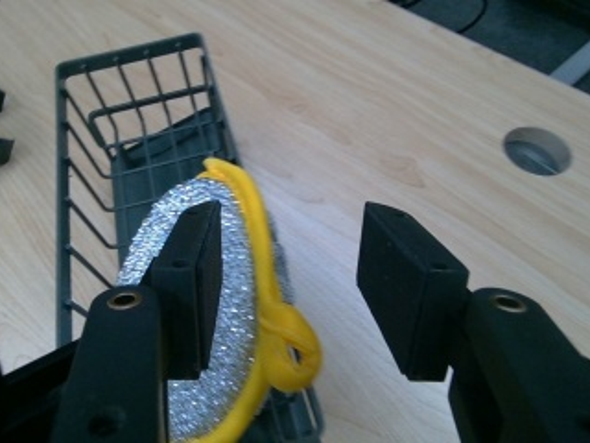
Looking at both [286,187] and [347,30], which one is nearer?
[286,187]

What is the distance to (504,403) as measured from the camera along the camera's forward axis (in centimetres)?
5.8

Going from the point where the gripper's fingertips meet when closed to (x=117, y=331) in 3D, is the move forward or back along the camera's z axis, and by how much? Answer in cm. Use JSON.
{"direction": "back", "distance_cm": 5.3}

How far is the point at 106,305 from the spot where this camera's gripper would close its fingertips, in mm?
57

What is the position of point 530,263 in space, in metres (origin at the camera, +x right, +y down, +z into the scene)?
(0.156, 0.028, 0.281)

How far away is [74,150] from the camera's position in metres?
0.327

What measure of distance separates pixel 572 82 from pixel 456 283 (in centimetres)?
148.8

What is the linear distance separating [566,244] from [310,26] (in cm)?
29.8

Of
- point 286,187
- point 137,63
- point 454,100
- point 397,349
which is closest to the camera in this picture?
point 397,349

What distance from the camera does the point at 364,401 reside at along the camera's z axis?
235 millimetres

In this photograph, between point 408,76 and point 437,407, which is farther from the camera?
point 408,76

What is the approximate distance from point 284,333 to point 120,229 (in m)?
0.209

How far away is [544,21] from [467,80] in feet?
4.614

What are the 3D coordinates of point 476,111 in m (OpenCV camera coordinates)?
(0.152, -0.093, 0.352)

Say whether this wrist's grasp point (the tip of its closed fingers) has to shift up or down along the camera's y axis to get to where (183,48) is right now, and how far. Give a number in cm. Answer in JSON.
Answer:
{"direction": "up", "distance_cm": 11.4}

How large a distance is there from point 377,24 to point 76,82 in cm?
30.2

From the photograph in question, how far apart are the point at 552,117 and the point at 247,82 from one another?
0.260 metres

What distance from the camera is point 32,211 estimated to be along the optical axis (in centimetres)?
29.4

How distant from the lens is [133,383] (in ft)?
0.167

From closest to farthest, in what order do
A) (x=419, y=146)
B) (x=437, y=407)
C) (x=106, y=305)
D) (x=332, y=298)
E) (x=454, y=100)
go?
(x=106, y=305), (x=437, y=407), (x=332, y=298), (x=419, y=146), (x=454, y=100)

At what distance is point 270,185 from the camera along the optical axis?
310 millimetres

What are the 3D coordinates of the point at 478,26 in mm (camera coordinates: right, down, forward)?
(631, -674, 1441)

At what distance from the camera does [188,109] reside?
0.351m

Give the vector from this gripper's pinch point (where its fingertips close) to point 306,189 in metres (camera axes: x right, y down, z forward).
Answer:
(0.010, -0.031, 0.196)

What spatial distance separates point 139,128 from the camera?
0.339 metres

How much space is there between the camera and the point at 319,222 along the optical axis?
0.294 m

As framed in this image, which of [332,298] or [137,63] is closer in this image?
[332,298]
